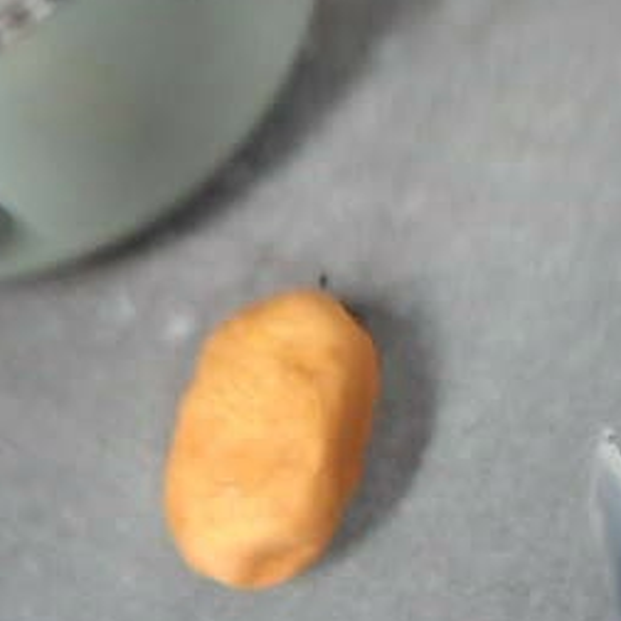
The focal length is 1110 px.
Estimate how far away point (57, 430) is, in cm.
39.7
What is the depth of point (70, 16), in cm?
31.2
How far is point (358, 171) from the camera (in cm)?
40.4
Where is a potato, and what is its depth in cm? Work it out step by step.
Pixel: (274, 439)
Opposite edges: (237, 588), (306, 288)
Size in the image = √((306 - 237)² + (588 - 288)²) = 308 px
Actual size ≈ 9.1 cm
Depth = focal length × actual size / size in the image = 1110 × 9.1 / 308 = 32.8 cm
